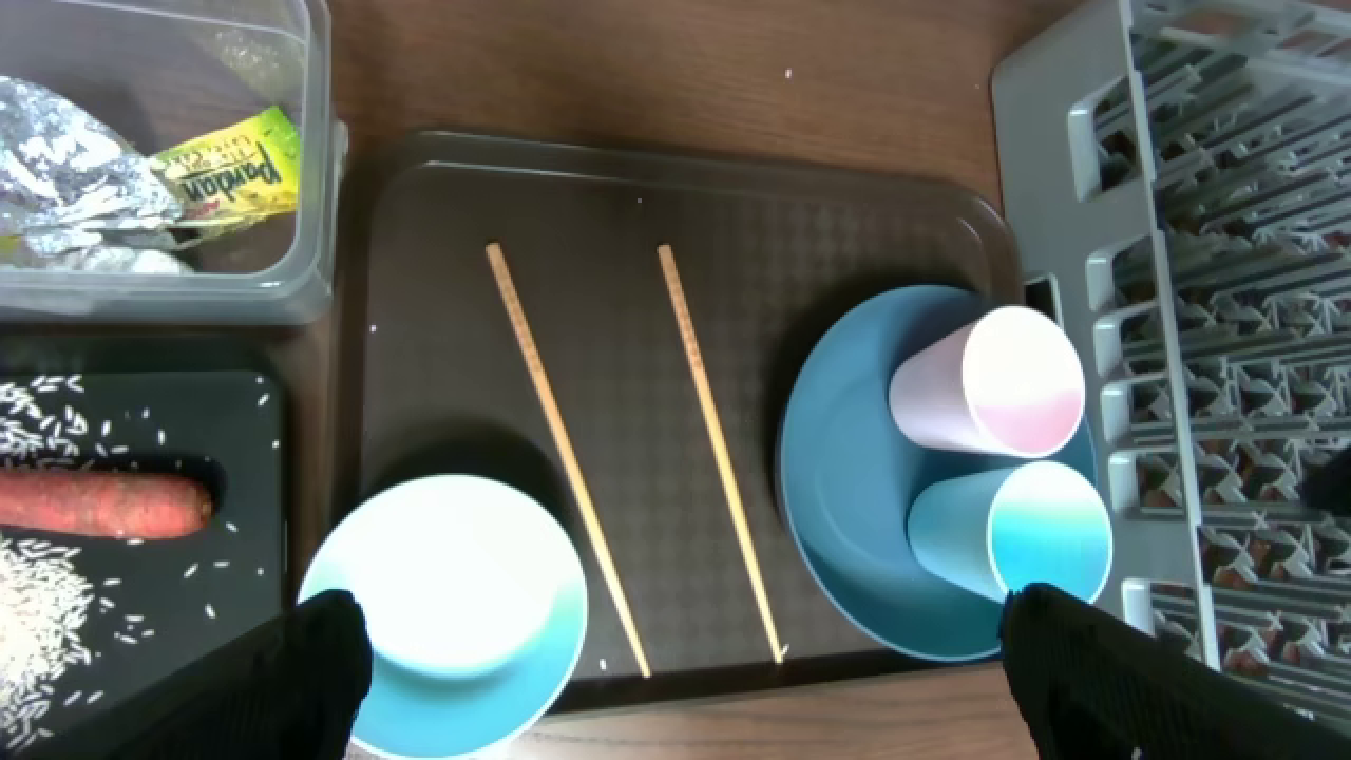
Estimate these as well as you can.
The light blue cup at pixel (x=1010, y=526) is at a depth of 37.1cm.
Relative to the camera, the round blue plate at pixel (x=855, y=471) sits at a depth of 40.2cm.
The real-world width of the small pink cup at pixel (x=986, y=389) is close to 6.8cm.
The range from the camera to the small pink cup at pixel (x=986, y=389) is 36.3cm.
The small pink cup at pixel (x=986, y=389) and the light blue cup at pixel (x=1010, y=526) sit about 7.7cm from each other.
